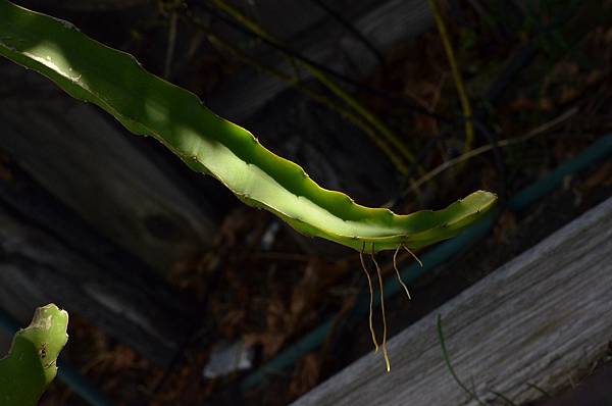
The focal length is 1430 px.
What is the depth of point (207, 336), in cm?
157.8
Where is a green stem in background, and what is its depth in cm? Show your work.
Location: (307, 92)
Opposite edges: (189, 18), (407, 167)
Size in pixels = sqrt((407 - 189)^2 + (167 - 18)^2) = 264 px
Physical size ≈ 26.1 cm
Depth = focal length * physical size / size in pixels = 1430 * 26.1 / 264 = 141.4 cm
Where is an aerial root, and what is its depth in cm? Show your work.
Location: (383, 310)
Opposite edges: (372, 243), (388, 372)
Size in pixels = sqrt((388 - 372)^2 + (372 - 243)^2) = 130 px
Physical size ≈ 9.3 cm
Depth = focal length * physical size / size in pixels = 1430 * 9.3 / 130 = 102.3 cm
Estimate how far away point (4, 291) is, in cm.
145.6
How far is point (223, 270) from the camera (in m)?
1.60
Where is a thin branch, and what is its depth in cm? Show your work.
Location: (489, 148)
Opposite edges: (403, 193), (576, 111)
Size in pixels = sqrt((576 - 403)^2 + (193 - 111)^2) = 191 px
Physical size ≈ 18.5 cm
Depth = focal length * physical size / size in pixels = 1430 * 18.5 / 191 = 138.5 cm
